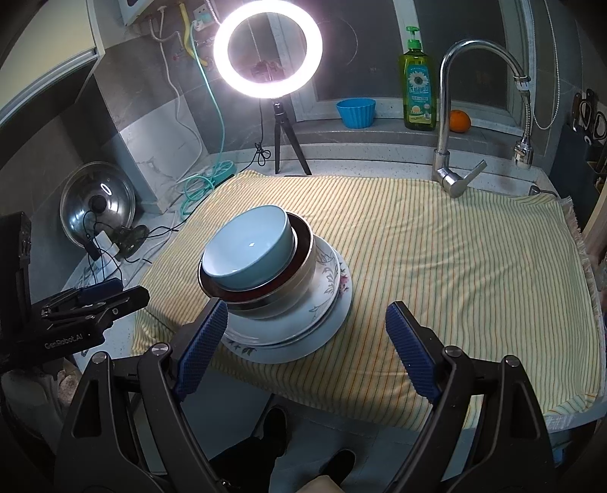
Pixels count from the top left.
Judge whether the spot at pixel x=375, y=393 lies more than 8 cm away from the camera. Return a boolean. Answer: True
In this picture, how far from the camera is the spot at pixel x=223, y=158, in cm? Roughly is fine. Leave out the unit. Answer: 79
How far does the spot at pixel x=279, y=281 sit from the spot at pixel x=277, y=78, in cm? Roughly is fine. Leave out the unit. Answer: 47
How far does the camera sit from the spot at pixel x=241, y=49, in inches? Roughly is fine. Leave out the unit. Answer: 17
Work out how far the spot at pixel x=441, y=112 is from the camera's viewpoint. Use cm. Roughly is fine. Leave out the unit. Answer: 31
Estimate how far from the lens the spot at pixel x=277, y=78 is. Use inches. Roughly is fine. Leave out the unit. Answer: 17
